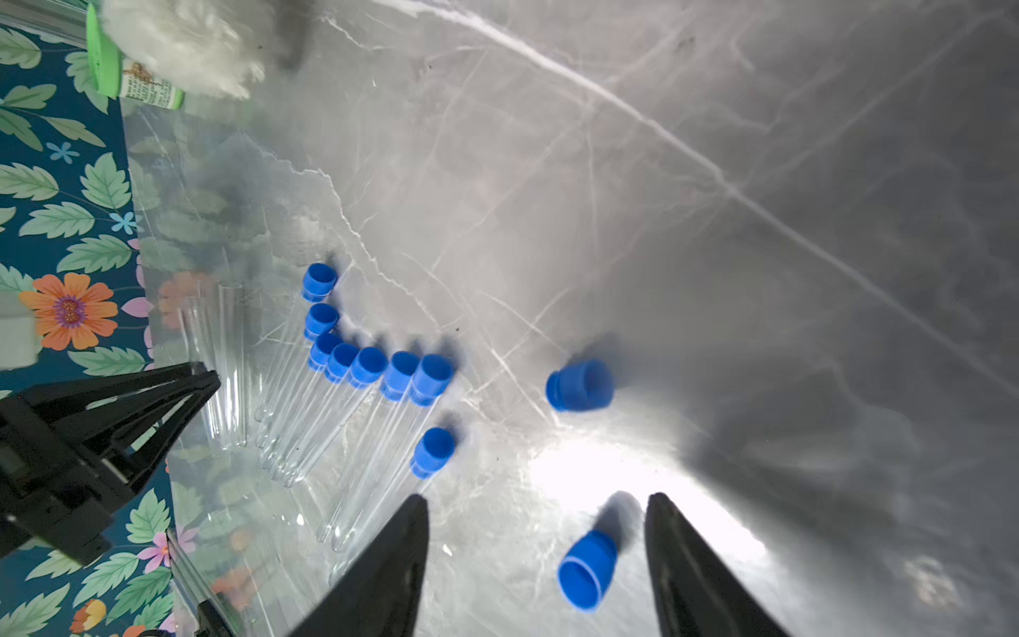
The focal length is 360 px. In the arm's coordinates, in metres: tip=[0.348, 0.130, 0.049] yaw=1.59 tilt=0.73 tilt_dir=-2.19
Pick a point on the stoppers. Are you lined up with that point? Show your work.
Stoppers: at (369, 366)
Spot straight below the gripper: (590, 460)
Error right in the picture ≈ -0.117 m
Error up in the picture ≈ 0.019 m
Picture right, in the arm's axes = (cos(yaw), sin(yaw)) = (cos(1.59), sin(1.59)) = (-0.019, 1.000)
Picture up, in the arm's axes = (-sin(yaw), cos(yaw)) = (-1.000, -0.019)
Move = error right × picture right + error up × picture up = -0.117 × (-0.019, 1.000) + 0.019 × (-1.000, -0.019) = (-0.017, -0.117) m
New position = tip + move = (0.348, 0.130) + (-0.017, -0.117) = (0.331, 0.013) m
Length of the move = √((-0.017)² + (-0.117)²) = 0.118 m
Lined up (within 0.02 m)? 0.118 ≥ 0.02, so no
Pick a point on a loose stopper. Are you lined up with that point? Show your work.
Loose stopper: at (587, 568)
Spot straight below the gripper: (590, 460)
Error right in the picture ≈ 0.008 m
Error up in the picture ≈ -0.022 m
Picture right, in the arm's axes = (cos(yaw), sin(yaw)) = (cos(1.59), sin(1.59)) = (-0.019, 1.000)
Picture up, in the arm's axes = (-sin(yaw), cos(yaw)) = (-1.000, -0.019)
Move = error right × picture right + error up × picture up = 0.008 × (-0.019, 1.000) + (-0.022) × (-1.000, -0.019) = (0.022, 0.008) m
New position = tip + move = (0.348, 0.130) + (0.022, 0.008) = (0.370, 0.138) m
Length of the move = √(0.022² + 0.008²) = 0.023 m
Lined up (within 0.02 m)? 0.023 ≥ 0.02, so no
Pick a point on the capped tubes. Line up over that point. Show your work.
Capped tubes: at (328, 424)
Spot straight below the gripper: (590, 460)
Error right in the picture ≈ -0.188 m
Error up in the picture ≈ -0.028 m (as if seen from straight overhead; perspective puts the point's pixel above the landing spot)
Picture right, in the arm's axes = (cos(yaw), sin(yaw)) = (cos(1.59), sin(1.59)) = (-0.019, 1.000)
Picture up, in the arm's axes = (-sin(yaw), cos(yaw)) = (-1.000, -0.019)
Move = error right × picture right + error up × picture up = -0.188 × (-0.019, 1.000) + (-0.028) × (-1.000, -0.019) = (0.032, -0.187) m
New position = tip + move = (0.348, 0.130) + (0.032, -0.187) = (0.380, -0.057) m
Length of the move = √(0.032² + (-0.187)²) = 0.190 m
Lined up to begin with (within 0.02 m)? 0.190 ≥ 0.02, so no
